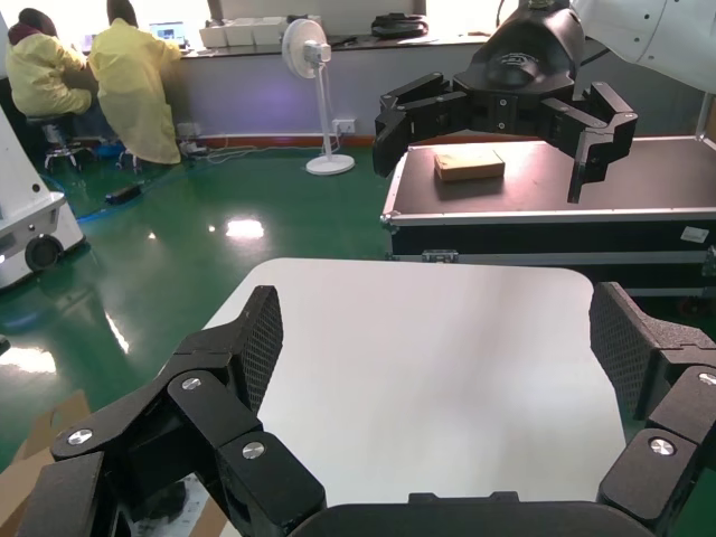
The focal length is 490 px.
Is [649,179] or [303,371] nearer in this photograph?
[303,371]

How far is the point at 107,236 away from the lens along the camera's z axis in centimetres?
302.5

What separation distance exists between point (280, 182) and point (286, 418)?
3188mm

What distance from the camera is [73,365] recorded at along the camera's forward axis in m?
2.072

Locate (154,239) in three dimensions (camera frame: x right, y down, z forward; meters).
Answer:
(-1.180, -0.166, 2.969)

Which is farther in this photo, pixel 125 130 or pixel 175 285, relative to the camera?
pixel 125 130

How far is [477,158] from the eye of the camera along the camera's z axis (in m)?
1.926

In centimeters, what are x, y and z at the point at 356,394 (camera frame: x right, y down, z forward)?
(-0.1, 16.4, 63.4)

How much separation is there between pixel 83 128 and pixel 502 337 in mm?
4858

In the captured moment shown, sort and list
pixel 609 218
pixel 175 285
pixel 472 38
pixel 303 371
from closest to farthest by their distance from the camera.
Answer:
pixel 303 371, pixel 609 218, pixel 175 285, pixel 472 38

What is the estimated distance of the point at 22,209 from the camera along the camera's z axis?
8.894 feet

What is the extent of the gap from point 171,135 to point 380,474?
416.3cm

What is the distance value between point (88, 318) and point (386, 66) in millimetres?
2634

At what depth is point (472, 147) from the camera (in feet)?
6.746

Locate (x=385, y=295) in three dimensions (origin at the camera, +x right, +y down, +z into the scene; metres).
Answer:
(0.047, 0.045, 0.803)

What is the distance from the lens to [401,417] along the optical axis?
23.54 inches

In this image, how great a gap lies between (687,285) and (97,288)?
267.1 cm

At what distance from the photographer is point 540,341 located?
0.680 metres

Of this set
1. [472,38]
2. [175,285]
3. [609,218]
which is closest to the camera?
[609,218]

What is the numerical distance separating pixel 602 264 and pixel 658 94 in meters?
2.276

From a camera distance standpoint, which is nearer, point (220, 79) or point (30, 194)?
point (30, 194)

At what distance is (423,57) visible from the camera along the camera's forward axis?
11.752ft

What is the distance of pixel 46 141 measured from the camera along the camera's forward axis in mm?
4476
